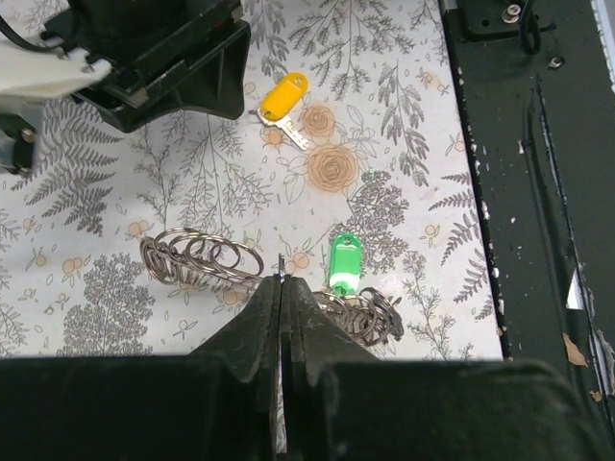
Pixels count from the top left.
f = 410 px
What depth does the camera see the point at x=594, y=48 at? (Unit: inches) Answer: approximately 13.5 inches
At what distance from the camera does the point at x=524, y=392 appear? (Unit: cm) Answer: approximately 3.2 centimetres
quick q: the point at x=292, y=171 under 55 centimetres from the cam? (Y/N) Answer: Y
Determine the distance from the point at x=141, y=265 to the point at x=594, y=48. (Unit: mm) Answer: approximately 406 millimetres
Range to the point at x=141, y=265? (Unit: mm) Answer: approximately 320 millimetres
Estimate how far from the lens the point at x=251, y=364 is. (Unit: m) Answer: approximately 0.072 metres
